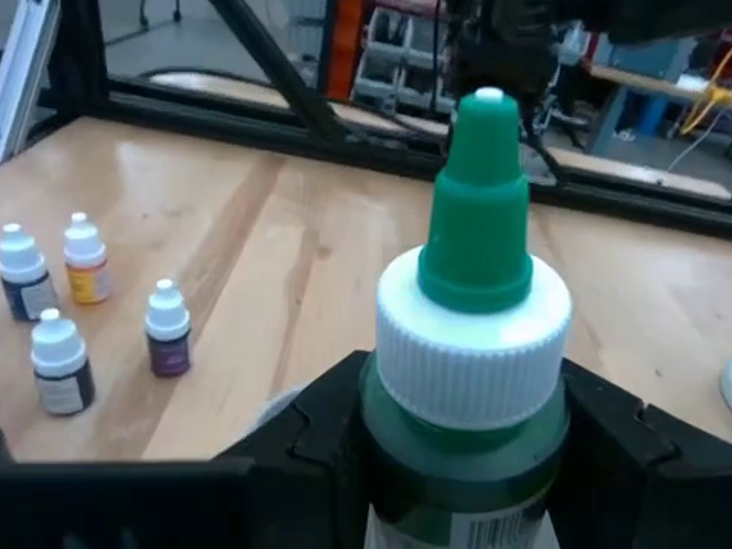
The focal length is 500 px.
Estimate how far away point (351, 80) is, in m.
2.16
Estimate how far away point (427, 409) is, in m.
0.07
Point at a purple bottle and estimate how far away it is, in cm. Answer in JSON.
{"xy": [166, 317], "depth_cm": 21.3}
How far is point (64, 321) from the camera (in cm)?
18.9
